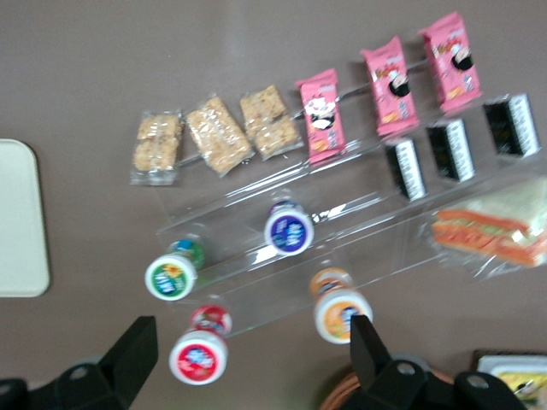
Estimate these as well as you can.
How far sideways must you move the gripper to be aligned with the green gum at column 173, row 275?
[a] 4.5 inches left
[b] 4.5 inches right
[a]

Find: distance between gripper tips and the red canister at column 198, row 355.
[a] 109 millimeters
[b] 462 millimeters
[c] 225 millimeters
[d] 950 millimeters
[c]

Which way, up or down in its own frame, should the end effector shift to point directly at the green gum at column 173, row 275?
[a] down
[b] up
[a]

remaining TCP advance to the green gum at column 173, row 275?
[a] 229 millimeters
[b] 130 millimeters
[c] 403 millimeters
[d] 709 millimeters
[a]

